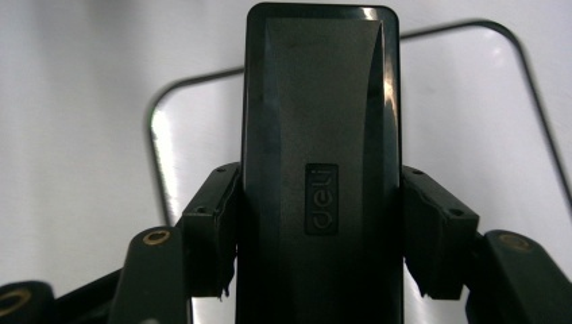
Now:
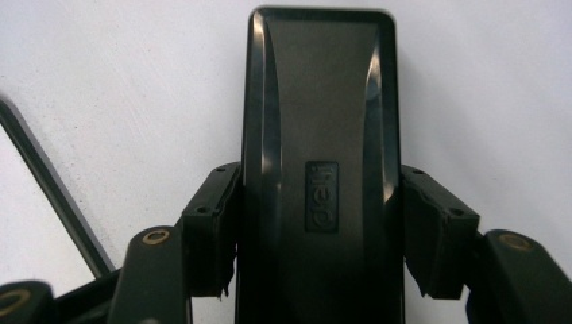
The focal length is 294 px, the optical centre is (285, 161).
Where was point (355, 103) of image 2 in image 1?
moved
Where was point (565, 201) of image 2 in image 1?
out of view
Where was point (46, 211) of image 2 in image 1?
[536, 165]
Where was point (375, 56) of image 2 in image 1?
moved
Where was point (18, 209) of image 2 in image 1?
[512, 153]
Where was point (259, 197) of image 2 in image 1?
moved
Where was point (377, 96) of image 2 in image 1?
moved
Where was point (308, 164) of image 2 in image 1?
moved
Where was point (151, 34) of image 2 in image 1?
out of view
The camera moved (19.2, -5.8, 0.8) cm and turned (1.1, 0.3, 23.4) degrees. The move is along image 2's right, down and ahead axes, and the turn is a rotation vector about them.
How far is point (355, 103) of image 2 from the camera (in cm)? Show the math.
Same point in image 1: it moved, so can't triangulate
Estimated depth ≈ 8.1 cm
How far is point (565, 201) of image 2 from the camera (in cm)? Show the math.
Same point in image 1: out of view, so can't triangulate
Estimated depth ≈ 12.0 cm
